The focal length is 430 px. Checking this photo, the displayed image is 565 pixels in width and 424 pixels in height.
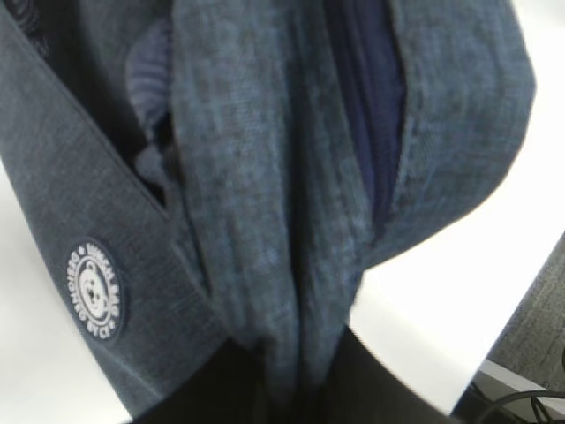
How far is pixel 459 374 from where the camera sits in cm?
27.6

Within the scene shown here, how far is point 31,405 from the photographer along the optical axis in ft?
0.739

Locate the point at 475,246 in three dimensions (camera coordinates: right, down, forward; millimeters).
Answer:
(134, 34, 304)

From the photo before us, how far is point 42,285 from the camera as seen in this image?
9.55 inches

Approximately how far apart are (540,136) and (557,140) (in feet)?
0.049

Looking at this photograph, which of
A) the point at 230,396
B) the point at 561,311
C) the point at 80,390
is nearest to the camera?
the point at 230,396

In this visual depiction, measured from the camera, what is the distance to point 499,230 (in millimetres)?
311

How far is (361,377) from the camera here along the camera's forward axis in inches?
3.04

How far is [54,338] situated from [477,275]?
0.865 ft

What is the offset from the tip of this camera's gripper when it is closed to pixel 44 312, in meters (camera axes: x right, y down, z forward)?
(-0.132, 0.027, 0.119)

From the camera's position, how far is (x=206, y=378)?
2.92 inches

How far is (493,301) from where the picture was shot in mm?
294

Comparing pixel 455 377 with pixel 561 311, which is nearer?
pixel 455 377

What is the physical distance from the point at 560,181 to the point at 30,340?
1.213 ft

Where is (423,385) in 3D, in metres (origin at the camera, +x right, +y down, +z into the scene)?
(0.024, 0.032, 0.074)

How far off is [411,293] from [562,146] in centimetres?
18.0

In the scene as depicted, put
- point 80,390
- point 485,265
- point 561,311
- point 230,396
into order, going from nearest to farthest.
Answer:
1. point 230,396
2. point 80,390
3. point 485,265
4. point 561,311

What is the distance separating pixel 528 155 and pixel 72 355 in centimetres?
33.8

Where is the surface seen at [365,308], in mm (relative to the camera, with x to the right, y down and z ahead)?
(53, 71, 277)

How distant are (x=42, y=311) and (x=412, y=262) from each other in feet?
0.738

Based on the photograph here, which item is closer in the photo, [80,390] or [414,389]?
[414,389]

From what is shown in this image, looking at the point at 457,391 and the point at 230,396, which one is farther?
the point at 457,391

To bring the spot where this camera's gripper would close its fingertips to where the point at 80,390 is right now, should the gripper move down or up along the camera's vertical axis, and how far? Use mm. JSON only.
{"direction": "down", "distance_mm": 67}

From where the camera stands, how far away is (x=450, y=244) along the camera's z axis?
30.1 cm

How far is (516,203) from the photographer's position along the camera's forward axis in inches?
12.59

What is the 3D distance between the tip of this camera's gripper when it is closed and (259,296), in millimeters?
42

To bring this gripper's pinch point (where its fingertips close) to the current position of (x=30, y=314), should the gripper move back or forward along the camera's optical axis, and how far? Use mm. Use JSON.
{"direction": "forward", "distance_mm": 117}
